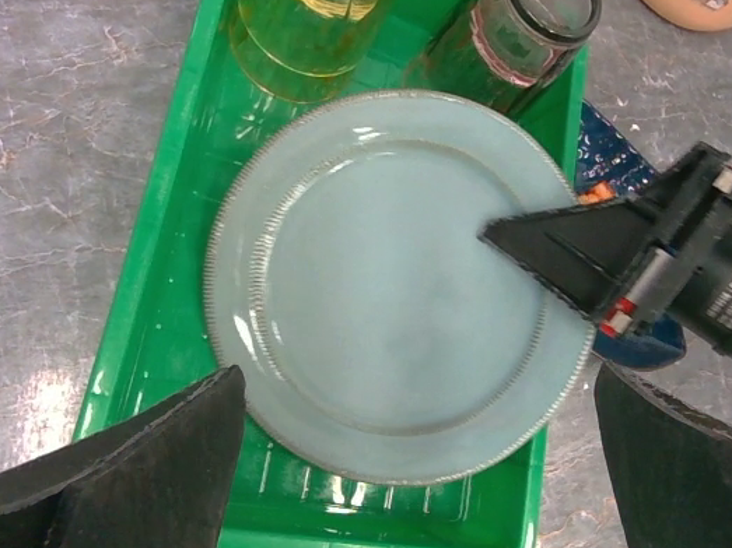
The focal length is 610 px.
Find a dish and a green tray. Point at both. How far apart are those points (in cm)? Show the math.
Dish: at (409, 351), depth: about 33.0 cm
Green tray: at (273, 520), depth: about 31.8 cm
Offset in the image plane: about 11.4 cm
Depth offset = 33.0 - 31.8 = 1.2 cm
Distance = sqrt(offset in the image plane^2 + depth offset^2) = sqrt(11.4^2 + 1.2^2) = 11.5 cm
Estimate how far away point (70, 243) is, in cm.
32.5
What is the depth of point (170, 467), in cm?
10.2
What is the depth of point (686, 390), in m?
0.500
